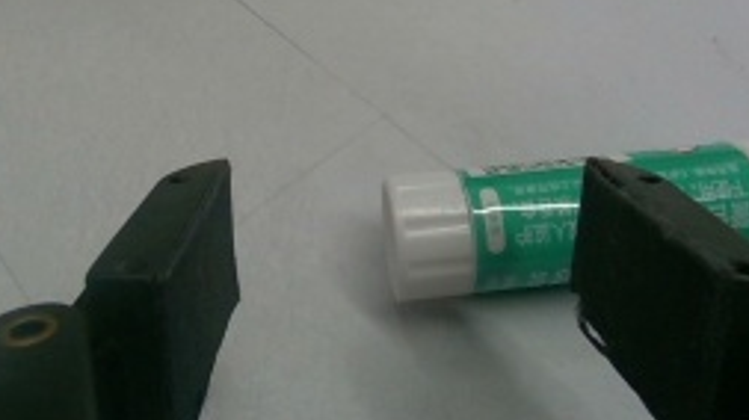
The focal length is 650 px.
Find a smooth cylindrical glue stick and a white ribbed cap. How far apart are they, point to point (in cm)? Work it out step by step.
Smooth cylindrical glue stick: at (478, 223), depth ≈ 12.1 cm
White ribbed cap: at (430, 249), depth ≈ 12.1 cm
Gap in the image plane ≈ 1.0 cm
Depth gap = 12.1 - 12.1 = 0.0 cm
Straight-line distance = sqrt(gap in the image plane^2 + depth gap^2) = sqrt(1.0^2 + 0.0^2) = 1.0 cm
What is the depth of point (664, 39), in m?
0.181
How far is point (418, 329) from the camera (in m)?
0.134
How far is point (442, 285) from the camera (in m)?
0.124
